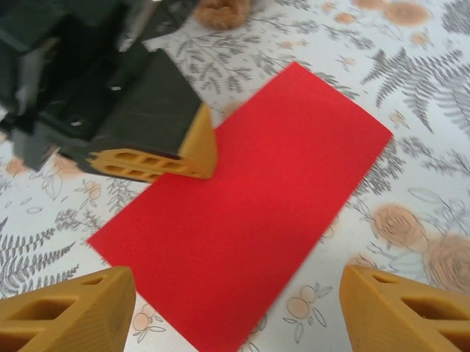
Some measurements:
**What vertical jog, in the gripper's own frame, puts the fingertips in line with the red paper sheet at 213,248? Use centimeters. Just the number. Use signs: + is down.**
+3.5

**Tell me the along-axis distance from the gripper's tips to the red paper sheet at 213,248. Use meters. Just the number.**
0.056

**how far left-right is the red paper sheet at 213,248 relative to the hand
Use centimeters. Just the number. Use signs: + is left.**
+1.3

